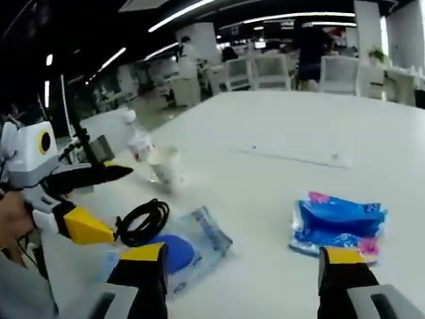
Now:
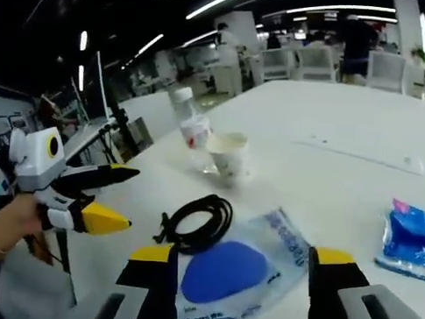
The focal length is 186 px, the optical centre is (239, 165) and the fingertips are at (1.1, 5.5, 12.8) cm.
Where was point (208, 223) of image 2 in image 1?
[146, 221]
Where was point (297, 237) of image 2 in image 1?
[213, 227]
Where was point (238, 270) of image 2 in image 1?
[171, 256]
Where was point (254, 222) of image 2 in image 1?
[184, 218]
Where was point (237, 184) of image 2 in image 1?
[174, 189]
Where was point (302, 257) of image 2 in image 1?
[217, 243]
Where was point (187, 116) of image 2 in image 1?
[132, 135]
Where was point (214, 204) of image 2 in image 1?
[155, 206]
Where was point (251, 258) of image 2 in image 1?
[182, 247]
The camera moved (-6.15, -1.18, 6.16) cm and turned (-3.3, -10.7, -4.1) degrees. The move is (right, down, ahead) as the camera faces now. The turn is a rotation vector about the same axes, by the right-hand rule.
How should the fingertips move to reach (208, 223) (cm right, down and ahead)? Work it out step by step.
Match in image 1: (146, 221)
Lens distortion: too large to triangulate
Estimated depth ≈ 25.1 cm
Right of the camera ≈ -4.4 cm
Down from the camera ≈ 8.3 cm
Offset = (right, down, depth) − fingertips = (-4.4, 8.3, 25.1) − (1.1, 5.5, 12.8) = (-5.5, 2.8, 12.3) cm
Between the fingers? no
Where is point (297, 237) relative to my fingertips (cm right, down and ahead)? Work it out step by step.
Match in image 1: (213, 227)
Lens distortion: too large to triangulate
Estimated depth ≈ 19.6 cm
Right of the camera ≈ 6.7 cm
Down from the camera ≈ 8.4 cm
Offset = (right, down, depth) − fingertips = (6.7, 8.4, 19.6) − (1.1, 5.5, 12.8) = (5.6, 2.9, 6.8) cm
Between the fingers? no
